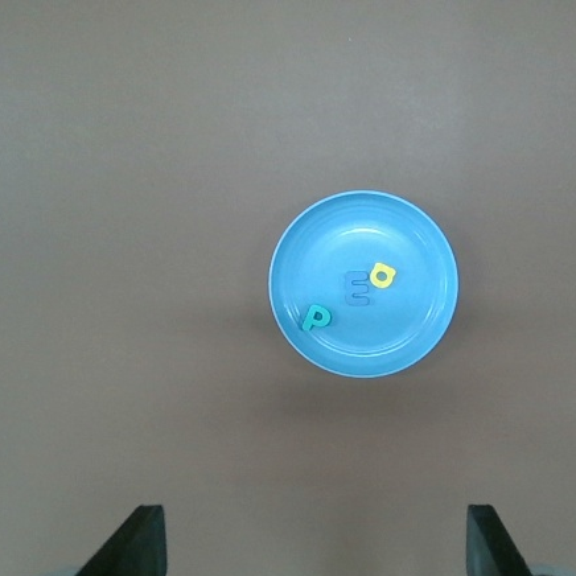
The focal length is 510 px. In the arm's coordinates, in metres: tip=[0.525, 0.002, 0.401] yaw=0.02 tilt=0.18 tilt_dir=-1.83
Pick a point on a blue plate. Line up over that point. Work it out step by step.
Blue plate: at (362, 267)
Going straight down, the gripper lands at: (358, 283)
Offset right in the picture ≈ 0.004 m
Offset up in the picture ≈ 0.016 m
Picture right, in the arm's axes = (cos(yaw), sin(yaw)) = (cos(0.02), sin(0.02)) = (1.000, 0.020)
Picture up, in the arm's axes = (-sin(yaw), cos(yaw)) = (-0.020, 1.000)
Move = offset right × picture right + offset up × picture up = 0.004 × (1.000, 0.020) + 0.016 × (-0.020, 1.000) = (0.004, 0.016) m
New position = tip + move = (0.525, 0.002) + (0.004, 0.016) = (0.529, 0.018) m
Length of the move = √(0.004² + 0.016²) = 0.016 m
Lined up before moving (within 0.02 m)? 0.016 < 0.02, so yes
